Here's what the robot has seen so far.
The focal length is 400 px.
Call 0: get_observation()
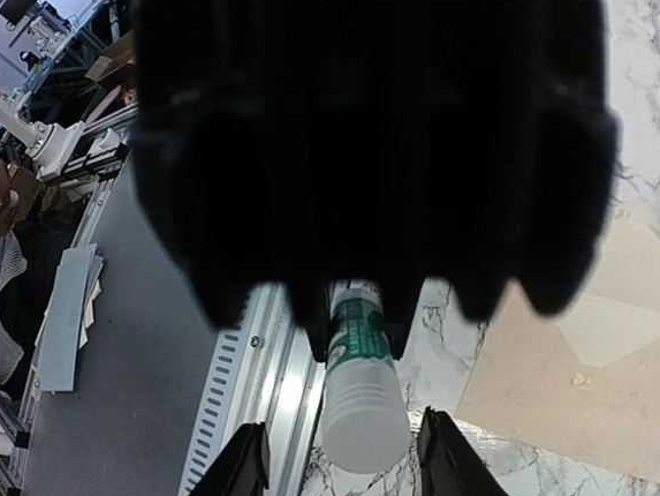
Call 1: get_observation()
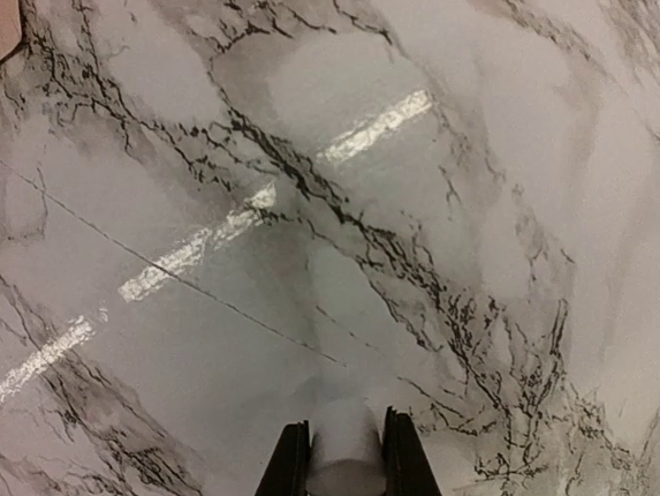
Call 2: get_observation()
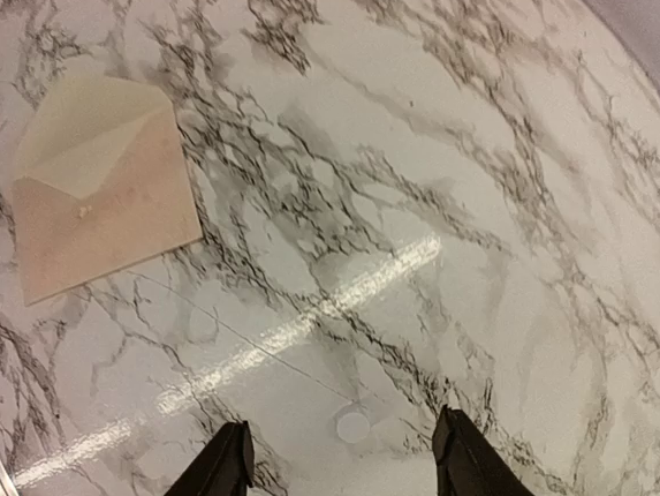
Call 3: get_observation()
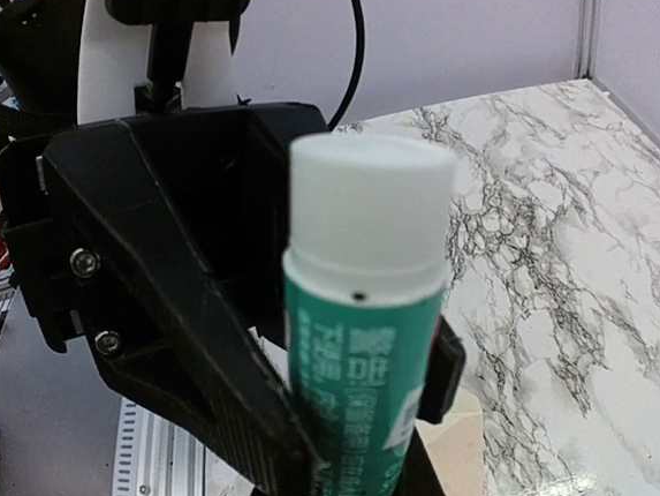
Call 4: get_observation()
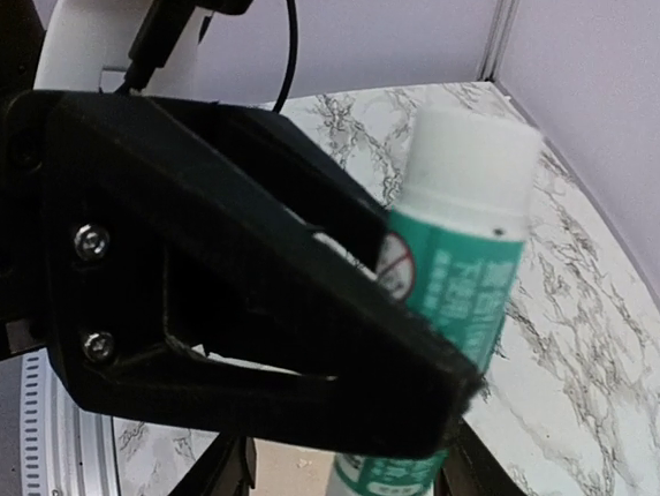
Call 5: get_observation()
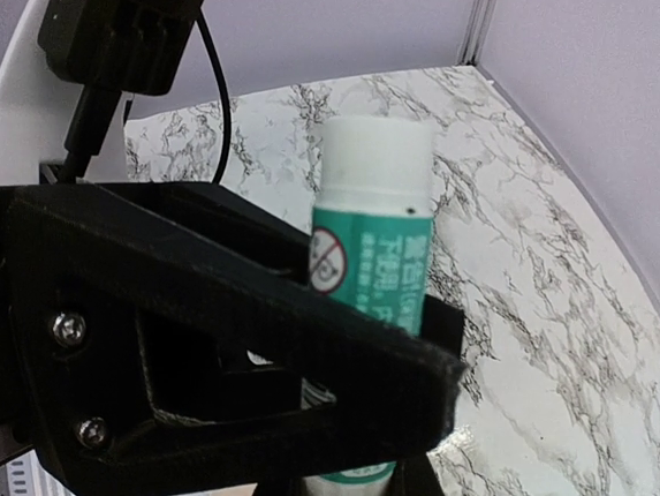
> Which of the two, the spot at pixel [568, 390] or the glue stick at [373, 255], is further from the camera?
The spot at pixel [568, 390], it's more distant.
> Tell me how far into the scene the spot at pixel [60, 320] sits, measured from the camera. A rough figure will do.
It's about 6 cm away.
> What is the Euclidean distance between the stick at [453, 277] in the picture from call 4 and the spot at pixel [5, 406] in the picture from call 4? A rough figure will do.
Best guess: 53 cm.
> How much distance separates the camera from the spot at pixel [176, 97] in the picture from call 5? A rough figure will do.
The camera is 60 cm from the spot at pixel [176, 97] in the picture from call 5.
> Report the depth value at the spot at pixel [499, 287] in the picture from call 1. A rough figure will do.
Estimated at 12 cm.
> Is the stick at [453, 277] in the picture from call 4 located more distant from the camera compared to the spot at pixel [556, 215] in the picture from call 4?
no
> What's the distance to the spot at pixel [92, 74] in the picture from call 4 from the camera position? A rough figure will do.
The spot at pixel [92, 74] in the picture from call 4 sits about 8 cm away.
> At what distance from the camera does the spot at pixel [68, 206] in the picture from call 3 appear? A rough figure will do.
Around 7 cm.
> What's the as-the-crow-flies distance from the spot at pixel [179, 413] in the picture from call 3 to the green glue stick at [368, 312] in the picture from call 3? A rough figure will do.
Roughly 5 cm.
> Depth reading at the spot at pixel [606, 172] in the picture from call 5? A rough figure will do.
About 50 cm from the camera.
